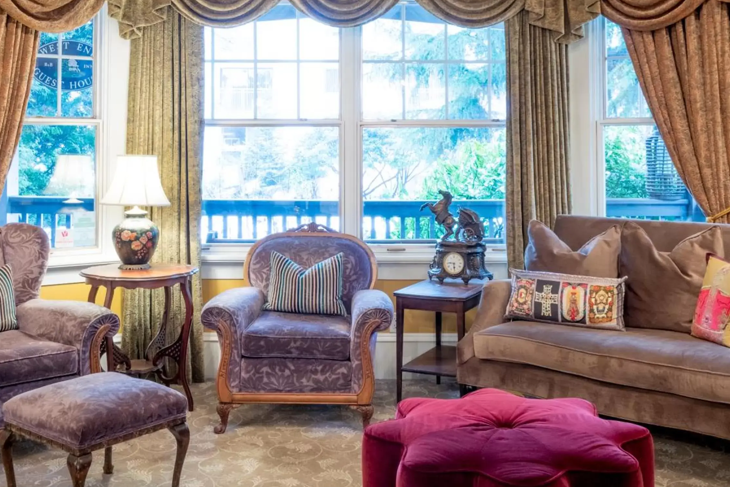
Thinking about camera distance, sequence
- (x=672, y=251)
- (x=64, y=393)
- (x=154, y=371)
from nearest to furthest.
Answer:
(x=64, y=393) < (x=672, y=251) < (x=154, y=371)

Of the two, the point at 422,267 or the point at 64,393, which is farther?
the point at 422,267

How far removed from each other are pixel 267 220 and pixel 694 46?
2676 mm

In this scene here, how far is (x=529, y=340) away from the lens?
3.46 meters

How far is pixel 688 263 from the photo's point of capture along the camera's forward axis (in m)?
3.53

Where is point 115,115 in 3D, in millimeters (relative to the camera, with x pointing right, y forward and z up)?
(-1503, 4519, 774)

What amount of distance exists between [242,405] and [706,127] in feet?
9.76

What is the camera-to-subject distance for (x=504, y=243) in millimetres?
4708

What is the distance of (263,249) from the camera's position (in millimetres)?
4277

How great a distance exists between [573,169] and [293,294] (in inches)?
74.8

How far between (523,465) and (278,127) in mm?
3201

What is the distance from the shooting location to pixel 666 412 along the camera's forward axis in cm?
307

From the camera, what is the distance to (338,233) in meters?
4.31

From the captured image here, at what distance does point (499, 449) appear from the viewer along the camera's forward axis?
2.05 m

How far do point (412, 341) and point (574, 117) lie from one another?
168 cm

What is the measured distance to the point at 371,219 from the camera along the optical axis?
15.7 feet

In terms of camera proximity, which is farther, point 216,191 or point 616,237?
point 216,191

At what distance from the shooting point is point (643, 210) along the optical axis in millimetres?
4631

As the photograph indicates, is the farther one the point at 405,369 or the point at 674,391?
the point at 405,369

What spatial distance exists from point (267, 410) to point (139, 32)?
2305 mm

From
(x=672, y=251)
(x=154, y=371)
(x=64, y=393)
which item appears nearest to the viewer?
(x=64, y=393)

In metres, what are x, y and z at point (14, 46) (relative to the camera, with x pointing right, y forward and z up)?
(-1.94, 4.14, 1.09)

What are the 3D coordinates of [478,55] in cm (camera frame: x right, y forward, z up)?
(71, 470, 117)
